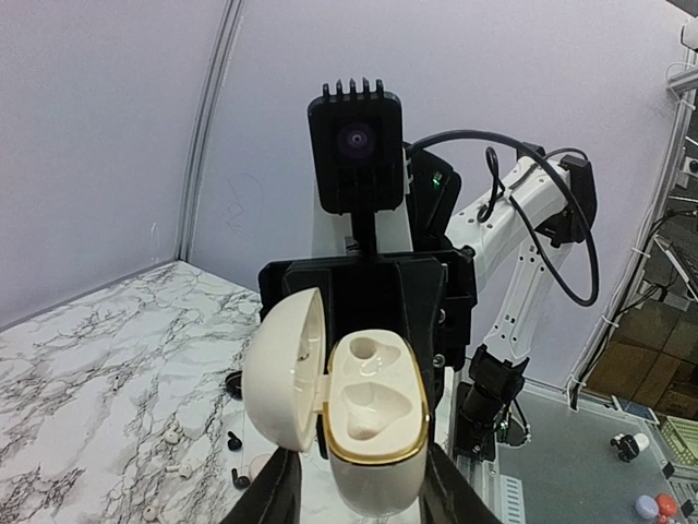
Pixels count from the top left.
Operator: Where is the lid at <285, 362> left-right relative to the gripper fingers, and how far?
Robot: left: 1.5 cm
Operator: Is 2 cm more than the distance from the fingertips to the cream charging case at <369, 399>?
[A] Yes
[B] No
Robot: [B] No
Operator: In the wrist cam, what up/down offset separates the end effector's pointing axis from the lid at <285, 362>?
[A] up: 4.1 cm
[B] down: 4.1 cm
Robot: [A] up: 4.1 cm
